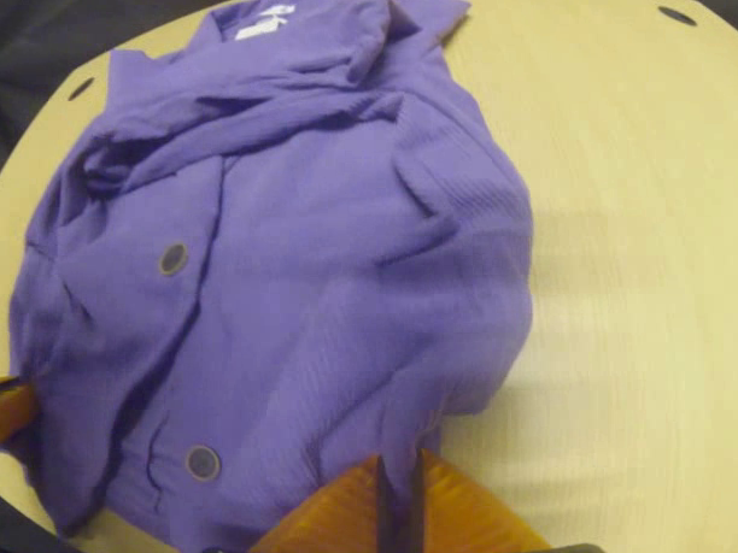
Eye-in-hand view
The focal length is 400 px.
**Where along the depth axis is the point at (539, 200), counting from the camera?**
Approximately 7.4 inches.

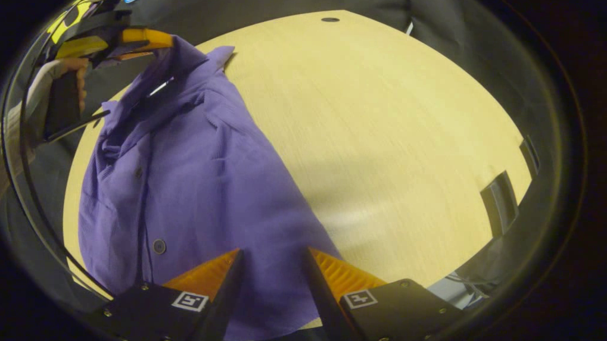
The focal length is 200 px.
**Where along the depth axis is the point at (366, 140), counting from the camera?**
Approximately 7.7 inches.

